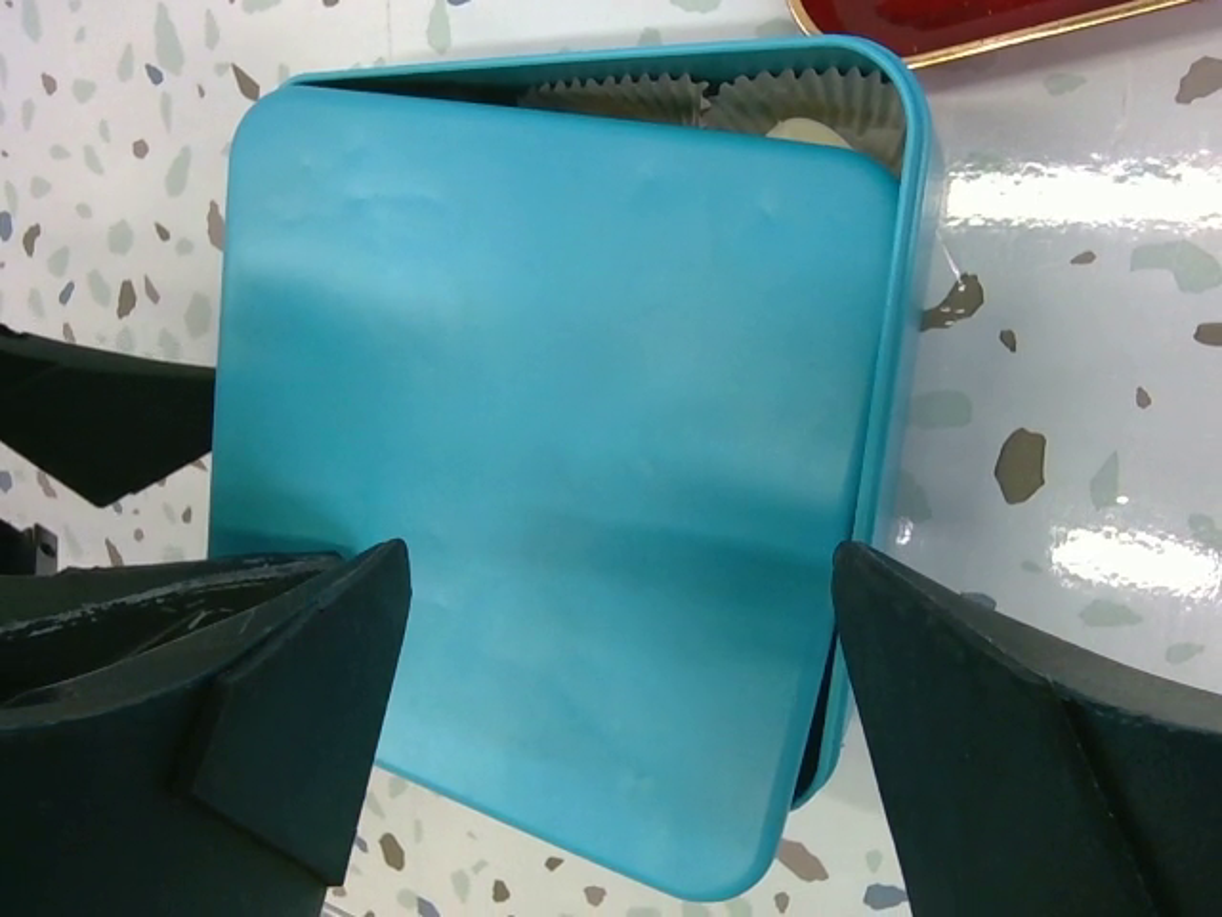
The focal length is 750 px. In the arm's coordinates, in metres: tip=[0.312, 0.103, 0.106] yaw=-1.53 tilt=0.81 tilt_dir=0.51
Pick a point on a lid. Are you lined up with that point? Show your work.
Lid: pixel (562, 352)
Spot straight below the gripper: (672, 528)
Error right in the picture ≈ -0.027 m
Error up in the picture ≈ 0.039 m
Picture right, in the arm's axes = (cos(yaw), sin(yaw)) = (cos(-1.53), sin(-1.53)) = (0.041, -0.999)
Picture up, in the arm's axes = (-sin(yaw), cos(yaw)) = (0.999, 0.041)
Move = error right × picture right + error up × picture up = -0.027 × (0.041, -0.999) + 0.039 × (0.999, 0.041) = (0.038, 0.029) m
Goal = tip + move = (0.312, 0.103) + (0.038, 0.029) = (0.350, 0.132) m
Distance to move = √(0.038² + 0.029²) = 0.048 m
Lined up (within 0.02 m)? 0.048 ≥ 0.02, so no
